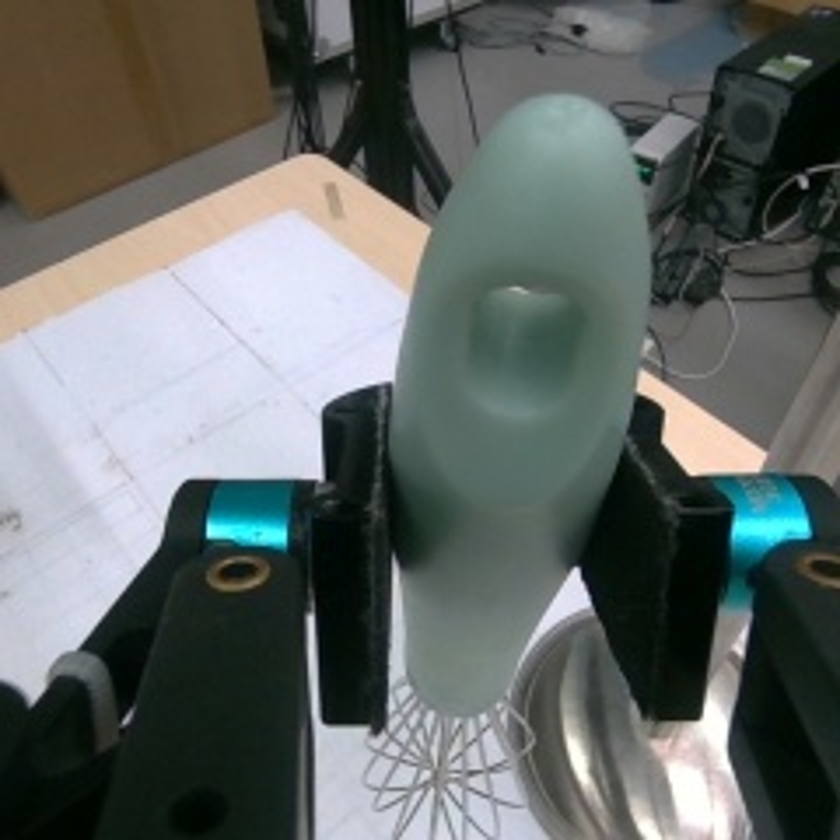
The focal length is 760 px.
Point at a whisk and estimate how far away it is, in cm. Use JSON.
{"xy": [516, 365], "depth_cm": 7.9}
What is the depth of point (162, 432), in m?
0.540
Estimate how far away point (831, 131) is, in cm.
162.1
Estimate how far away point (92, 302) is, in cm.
63.9
